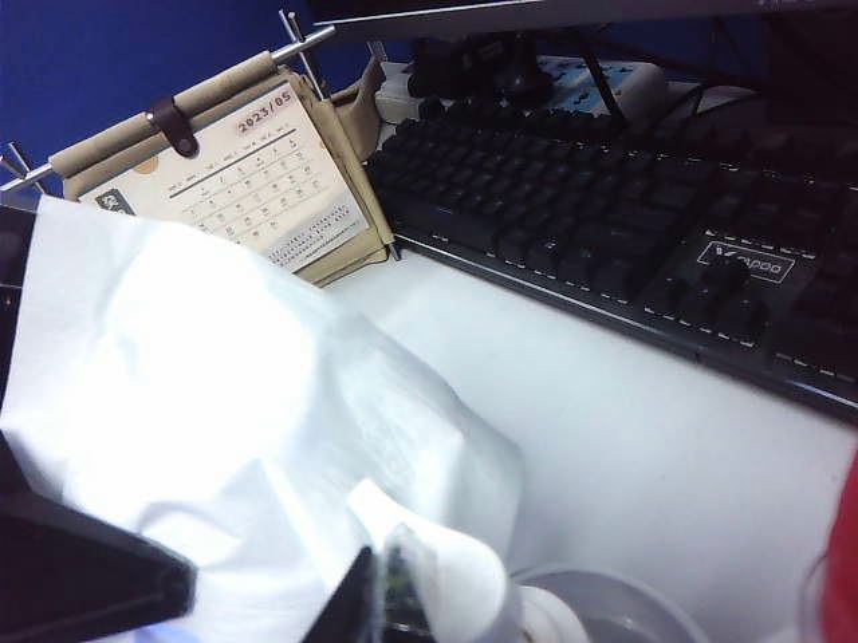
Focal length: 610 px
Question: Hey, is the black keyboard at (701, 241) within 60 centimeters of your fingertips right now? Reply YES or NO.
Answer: YES

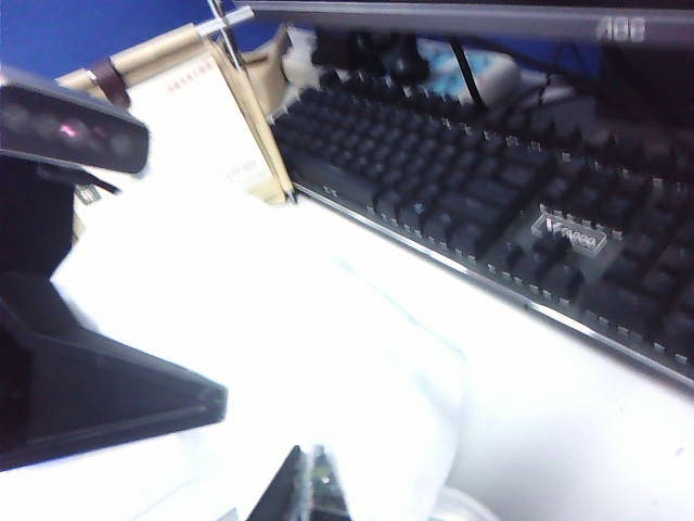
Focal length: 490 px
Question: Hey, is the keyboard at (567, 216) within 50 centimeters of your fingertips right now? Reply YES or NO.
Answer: YES

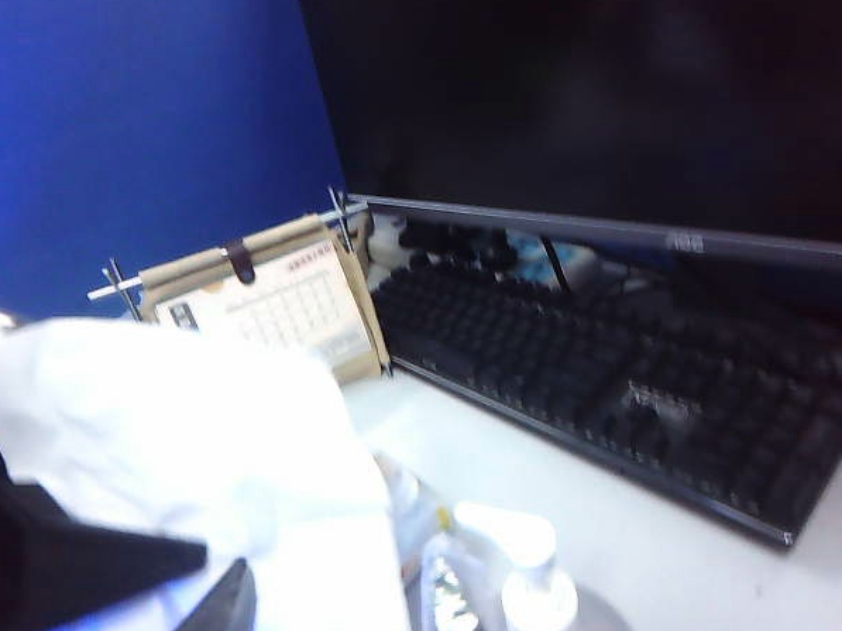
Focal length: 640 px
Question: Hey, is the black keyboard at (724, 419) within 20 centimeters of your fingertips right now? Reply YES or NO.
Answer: NO

